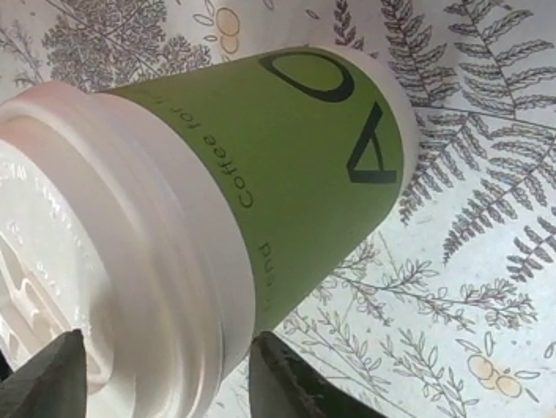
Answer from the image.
Input: Tell me if the point at (178, 52) is nearer to the camera than 10 centimetres. Return a boolean.
Output: false
Input: Tell me if the point at (221, 104) is nearer to the camera than 7.4 centimetres. Return a boolean.
Output: false
Input: Tell me if the point at (203, 325) is nearer to the camera than 20 centimetres. Return a boolean.
Output: true
Input: Tell me if the point at (380, 138) is nearer to the camera than 8 centimetres. Return a boolean.
Output: false
Input: Tell me if the point at (271, 218) is nearer to the camera than 11 centimetres. Return a boolean.
Output: false
Input: Tell me if the point at (322, 108) is nearer to the camera than 8.9 centimetres. Return a boolean.
Output: false
Input: Distance of the point at (178, 52) relative to the point at (380, 138)?
Output: 10.8 centimetres
Input: How long would a straight line from the point at (520, 123) to the point at (203, 325) be?
Output: 11.4 centimetres
